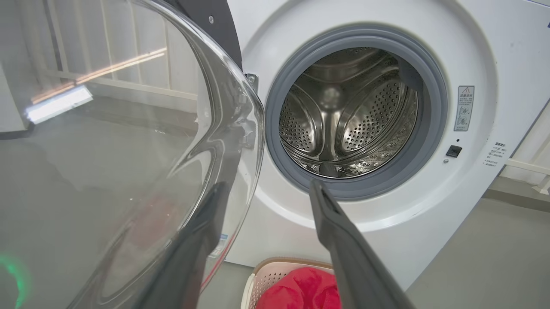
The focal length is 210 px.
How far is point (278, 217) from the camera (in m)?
0.463
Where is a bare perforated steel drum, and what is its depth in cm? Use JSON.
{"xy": [348, 119], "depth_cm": 62.8}
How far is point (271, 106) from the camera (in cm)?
35.9
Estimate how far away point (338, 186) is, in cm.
45.1
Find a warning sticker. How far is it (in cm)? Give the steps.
Pixel: (465, 106)
Edges: (462, 131), (467, 85)
Size in the image = √((467 − 462)² + (131 − 85)²) = 46 px
Physical size ≈ 7.7 cm
Distance from the camera = focal length × physical size / size in the image = 210 × 7.7 / 46 = 35.2 cm
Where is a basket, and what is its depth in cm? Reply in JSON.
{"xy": [273, 268], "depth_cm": 45.8}
